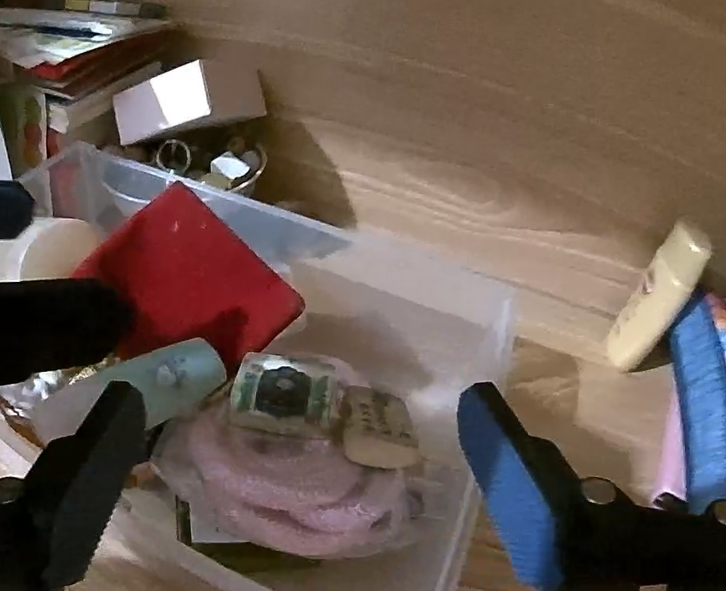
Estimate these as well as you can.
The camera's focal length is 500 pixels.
| further back: the surface at 446,224 or the surface at 659,281 | surface at 446,224 |
| the surface at 488,401 z-depth (centimetres) | 12 |
| the surface at 600,504 range from camera (centimetres) | 8 |
| distance camera to the surface at 212,92 (centimetres) | 25 |
| the surface at 704,411 distance from viewpoint (centimetres) | 21 |
| distance from the surface at 659,281 to the surface at 446,224 (centimetres) | 15 |
